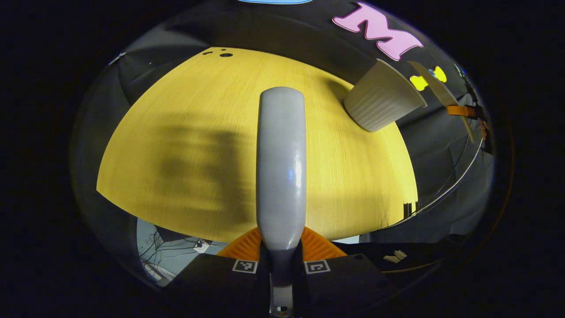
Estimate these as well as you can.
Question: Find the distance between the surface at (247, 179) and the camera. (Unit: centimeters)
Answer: 20.7cm.

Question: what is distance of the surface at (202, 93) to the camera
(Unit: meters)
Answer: 0.228m.

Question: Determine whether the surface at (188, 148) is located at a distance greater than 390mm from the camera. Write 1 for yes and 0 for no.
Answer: 0

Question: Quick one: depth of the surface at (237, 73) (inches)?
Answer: 11.1in.

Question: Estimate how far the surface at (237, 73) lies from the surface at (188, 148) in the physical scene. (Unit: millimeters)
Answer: 250mm.

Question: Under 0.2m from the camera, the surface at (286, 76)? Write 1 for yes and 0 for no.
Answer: 0

